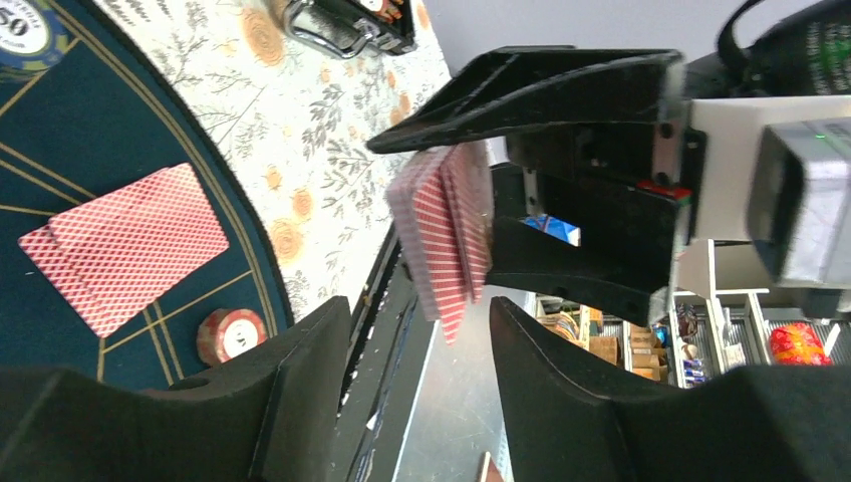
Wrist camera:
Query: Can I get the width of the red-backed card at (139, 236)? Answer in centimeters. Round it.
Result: roughly 9 centimeters
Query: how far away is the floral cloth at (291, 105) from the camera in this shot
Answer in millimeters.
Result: 381 millimeters from the camera.
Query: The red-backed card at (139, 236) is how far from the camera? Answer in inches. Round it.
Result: The depth is 10 inches.
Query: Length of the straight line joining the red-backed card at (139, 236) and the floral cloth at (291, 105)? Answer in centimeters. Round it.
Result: Approximately 18 centimeters.
